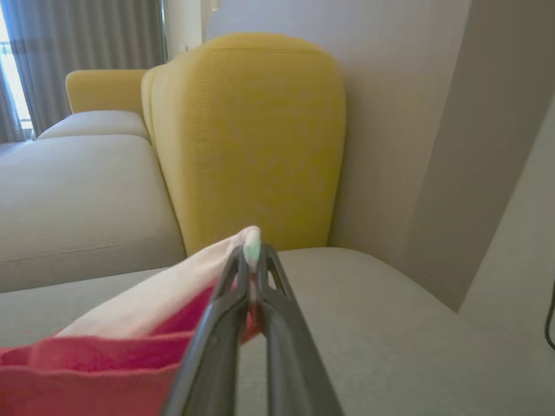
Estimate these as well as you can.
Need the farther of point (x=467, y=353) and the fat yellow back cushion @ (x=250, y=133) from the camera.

The fat yellow back cushion @ (x=250, y=133).

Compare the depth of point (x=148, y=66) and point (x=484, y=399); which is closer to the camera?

Point (x=484, y=399).

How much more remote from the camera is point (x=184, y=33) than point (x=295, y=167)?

152 cm.

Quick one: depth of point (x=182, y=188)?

52 cm.

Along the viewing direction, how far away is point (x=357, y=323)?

30 cm.

